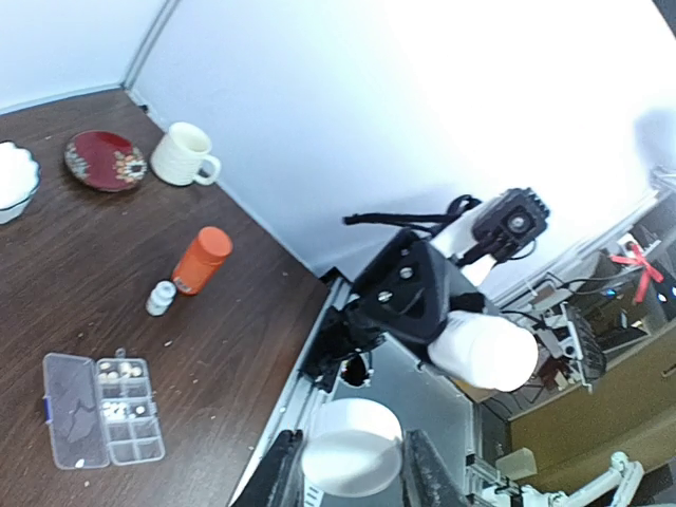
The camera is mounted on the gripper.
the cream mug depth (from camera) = 22.9 inches
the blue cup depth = Not in this picture
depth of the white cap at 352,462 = 3.3 inches
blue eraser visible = No
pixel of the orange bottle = 201,261
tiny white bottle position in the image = 160,299
